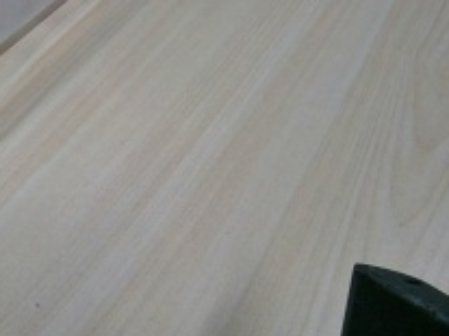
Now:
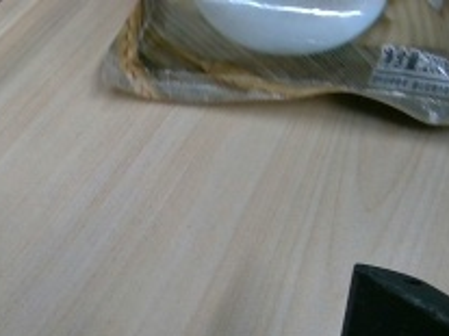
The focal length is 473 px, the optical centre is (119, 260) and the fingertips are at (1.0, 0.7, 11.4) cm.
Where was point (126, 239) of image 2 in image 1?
[167, 242]
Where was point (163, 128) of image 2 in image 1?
[203, 139]
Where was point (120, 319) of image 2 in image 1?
[161, 317]
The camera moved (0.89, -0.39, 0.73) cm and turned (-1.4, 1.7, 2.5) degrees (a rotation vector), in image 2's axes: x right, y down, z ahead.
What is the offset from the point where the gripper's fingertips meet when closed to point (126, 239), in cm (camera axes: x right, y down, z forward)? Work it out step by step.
Match in image 1: (167, 242)
Lens distortion: small
Without the rotation = (167, 242) rotated by (1.4, -1.7, -2.5) degrees = (152, 229)
Parallax in x = 152 − 126 = 26 px
Pixels from centre = 152 − 119 = 33 px
Depth = (focal length × move right − pixels from centre × move ahead) / parallax = (473 × 0.89 − 33 × 0.73) / 26 = (420.97 − 24.09) / 26 = 396.88 / 26 = 15.3 cm
Right of the camera = (x − centre x) × depth / focal length = (126 − 119) × 15.3 / 473 = 0.2 cm
Down from the camera = (y − centre y) × depth / focal length = (239 − 260) × 15.3 / 473 = -0.7 cm
From the fingertips = (right, down, depth) − fingertips = (0.2, -0.7, 15.3) − (1.0, 0.7, 11.4) = (-0.8, -1.4, 3.9) cm
Would the fingertips close on that exact spot? no
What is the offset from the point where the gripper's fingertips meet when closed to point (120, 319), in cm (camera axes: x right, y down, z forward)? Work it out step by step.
Match in image 1: (161, 317)
Lens distortion: small
Without the rotation = (161, 317) rotated by (1.4, -1.7, -2.5) degrees = (149, 304)
Parallax in x = 149 − 120 = 29 px
Pixels from centre = 149 − 119 = 30 px
Depth = (focal length × move right − pixels from centre × move ahead) / parallax = (473 × 0.89 − 30 × 0.73) / 29 = (420.97 − 21.9) / 29 = 399.07 / 29 = 13.8 cm
Right of the camera = (x − centre x) × depth / focal length = (120 − 119) × 13.8 / 473 = 0.0 cm
Down from the camera = (y − centre y) × depth / focal length = (319 − 260) × 13.8 / 473 = 1.7 cm
From the fingertips = (right, down, depth) − fingertips = (0.0, 1.7, 13.8) − (1.0, 0.7, 11.4) = (-1.0, 1.0, 2.4) cm
Would the fingertips close on that exact spot? no
